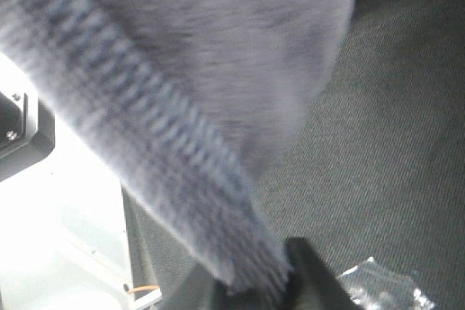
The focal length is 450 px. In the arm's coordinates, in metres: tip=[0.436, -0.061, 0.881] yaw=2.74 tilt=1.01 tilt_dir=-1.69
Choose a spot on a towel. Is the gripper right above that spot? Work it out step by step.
Towel: at (148, 62)
Where the gripper would land: (256, 271)
Gap right in the picture ≈ -0.002 m
Gap up in the picture ≈ 0.027 m
Picture right, in the arm's axes = (cos(yaw), sin(yaw)) = (cos(2.74), sin(2.74)) = (-0.920, 0.391)
Picture up, in the arm's axes = (-sin(yaw), cos(yaw)) = (-0.391, -0.920)
Move = gap right × picture right + gap up × picture up = -0.002 × (-0.920, 0.391) + 0.027 × (-0.391, -0.920) = (-0.009, -0.026) m
New position = tip + move = (0.436, -0.061) + (-0.009, -0.026) = (0.427, -0.087) m
Distance to move = √((-0.009)² + (-0.026)²) = 0.028 m
Lined up (within 0.02 m)? 0.028 ≥ 0.02, so no
